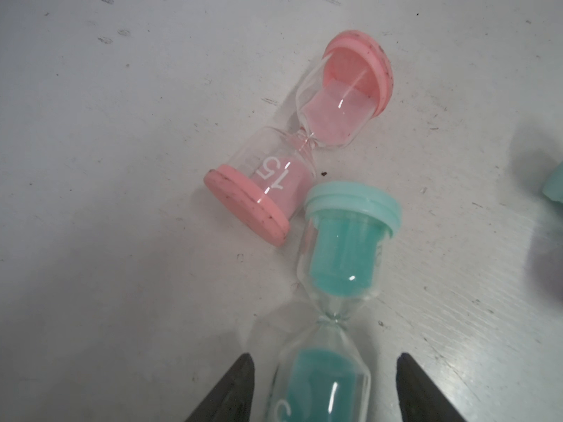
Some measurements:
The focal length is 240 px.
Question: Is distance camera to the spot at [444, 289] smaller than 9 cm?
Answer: no

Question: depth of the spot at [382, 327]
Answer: 10.7 cm

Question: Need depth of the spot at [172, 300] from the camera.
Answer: 12.4 cm

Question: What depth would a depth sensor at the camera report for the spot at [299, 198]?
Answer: 12.2 cm

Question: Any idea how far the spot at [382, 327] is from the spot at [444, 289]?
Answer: 3.7 cm

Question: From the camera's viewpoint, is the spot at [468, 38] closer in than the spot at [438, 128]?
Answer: no

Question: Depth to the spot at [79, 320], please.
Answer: 12.6 cm

